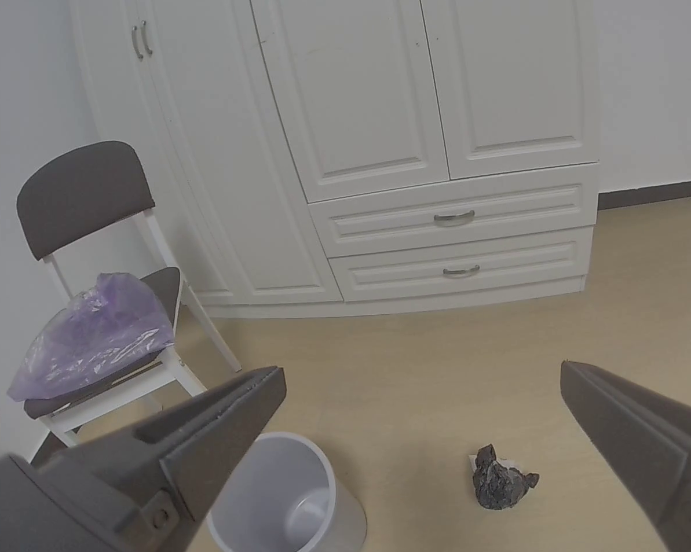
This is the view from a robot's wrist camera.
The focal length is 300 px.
depth to the point at (452, 492): 54 centimetres
the point at (581, 118) distance from the point at (401, 475): 92 centimetres
the point at (626, 365) z distance from camera: 55 centimetres
farther one between the point at (277, 297) and the point at (302, 214): The point at (277, 297)
the point at (236, 97) depth value: 71 centimetres
the point at (401, 475) z distance from camera: 61 centimetres
the point at (277, 297) → the point at (626, 365) length: 111 centimetres
lens-to-point at (581, 118) distance: 49 centimetres
